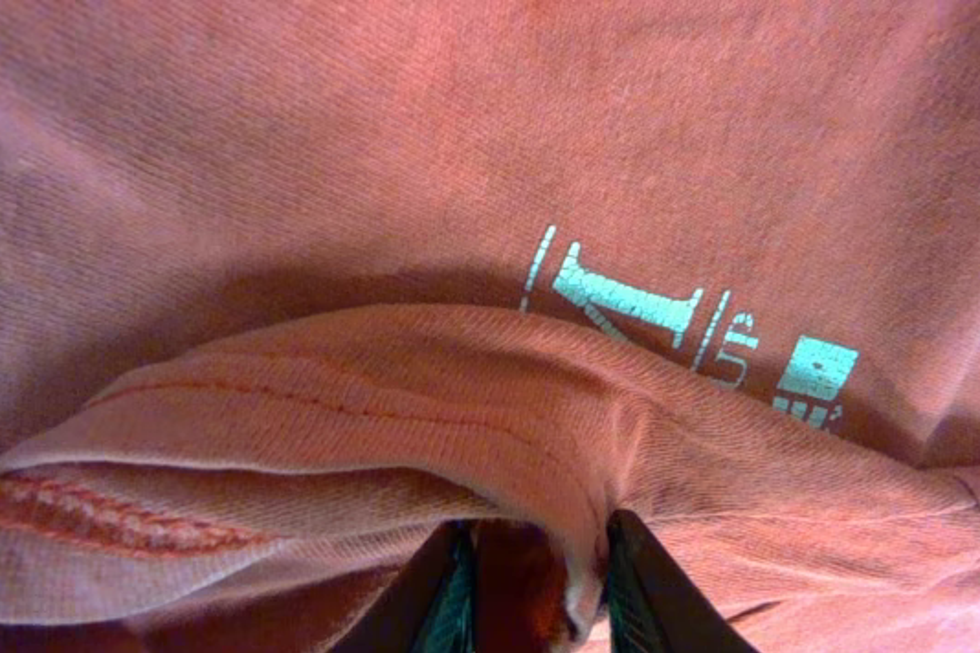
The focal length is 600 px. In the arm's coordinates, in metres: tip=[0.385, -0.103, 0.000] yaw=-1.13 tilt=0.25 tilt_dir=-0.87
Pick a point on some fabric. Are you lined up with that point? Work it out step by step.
Fabric: at (424, 263)
Where the gripper would land: (541, 542)
Error right in the image ≈ -0.015 m
Error up in the image ≈ 0.043 m
Image right, in the arm's axes = (cos(yaw), sin(yaw)) = (cos(-1.13), sin(-1.13)) = (0.427, -0.904)
Image up, in the arm's axes = (-sin(yaw), cos(yaw)) = (0.904, 0.427)
Move = error right × image right + error up × image up = -0.015 × (0.427, -0.904) + 0.043 × (0.904, 0.427) = (0.032, 0.032) m
Goal = tip + move = (0.385, -0.103) + (0.032, 0.032) = (0.417, -0.071) m
Length of the move = √(0.032² + 0.032²) = 0.045 m
Lined up (within 0.02 m)? 0.045 ≥ 0.02, so no
